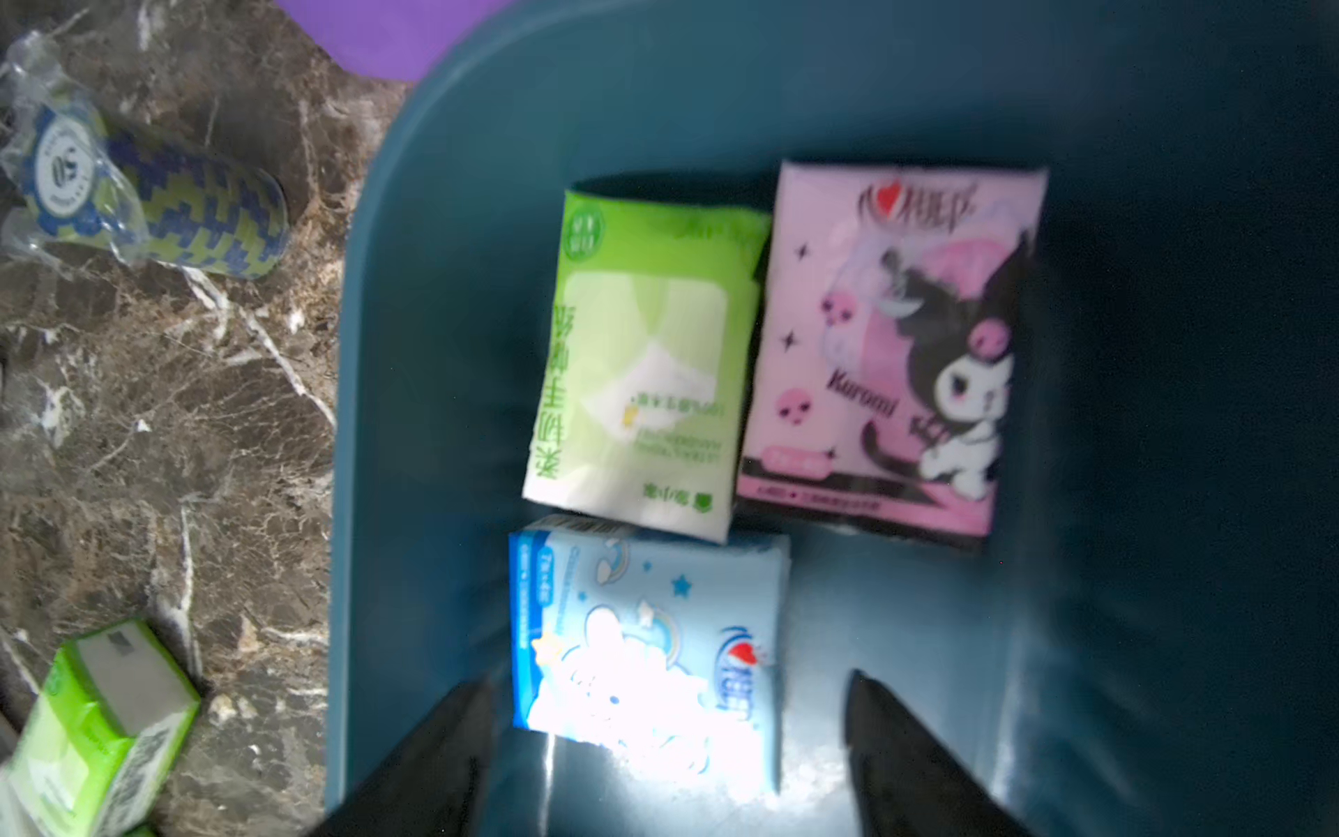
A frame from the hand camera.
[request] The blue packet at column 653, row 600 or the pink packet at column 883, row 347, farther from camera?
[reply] blue packet
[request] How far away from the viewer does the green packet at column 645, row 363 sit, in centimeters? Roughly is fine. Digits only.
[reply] 11
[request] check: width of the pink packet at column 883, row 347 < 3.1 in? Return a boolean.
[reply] true
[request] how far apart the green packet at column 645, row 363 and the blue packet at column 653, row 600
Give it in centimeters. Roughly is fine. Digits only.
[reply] 5
